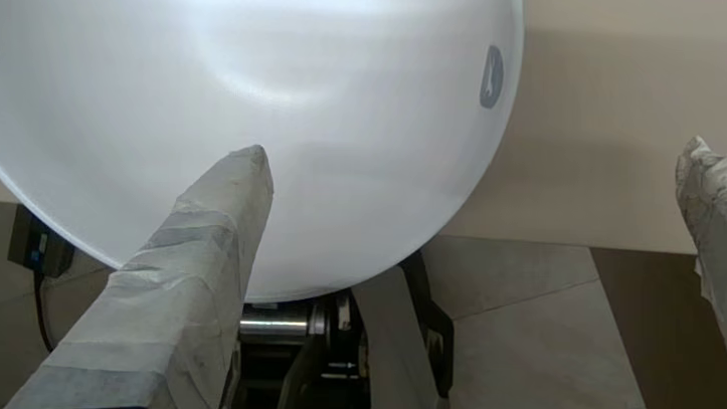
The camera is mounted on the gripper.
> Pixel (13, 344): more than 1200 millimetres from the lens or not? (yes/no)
yes
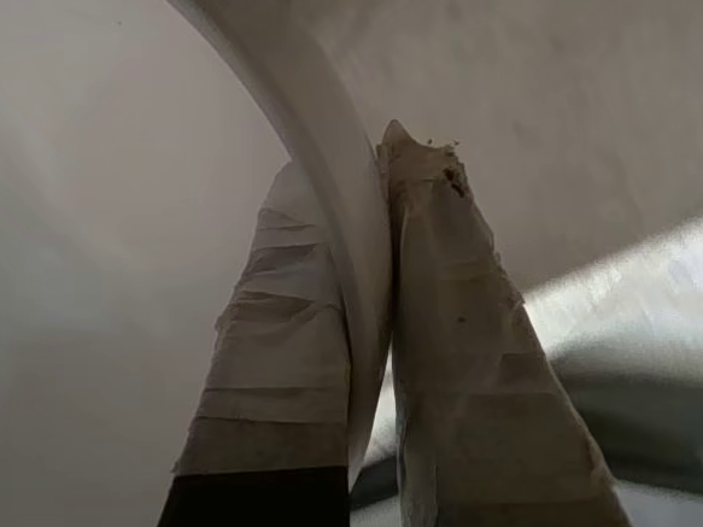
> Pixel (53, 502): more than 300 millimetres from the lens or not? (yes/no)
no
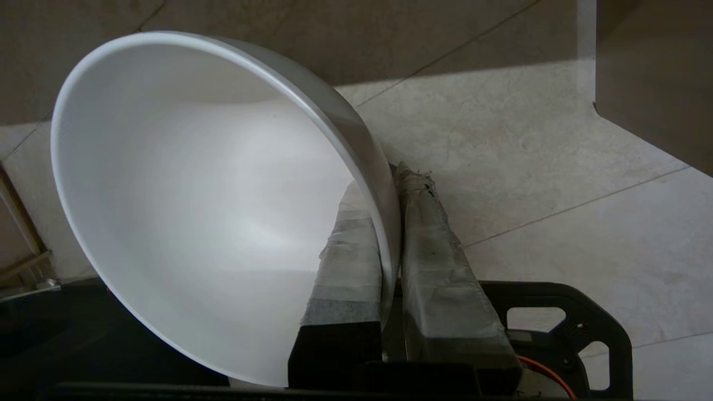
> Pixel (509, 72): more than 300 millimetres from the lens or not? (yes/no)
yes
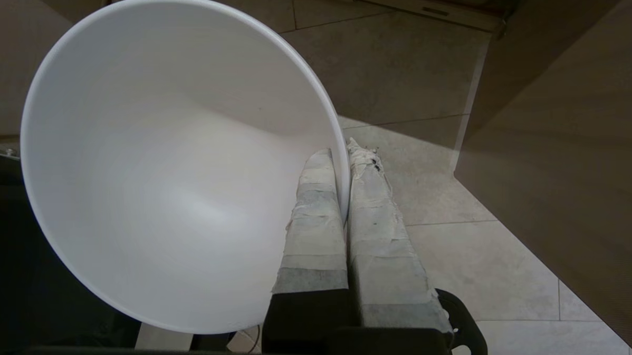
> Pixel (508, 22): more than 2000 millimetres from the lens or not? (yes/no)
no
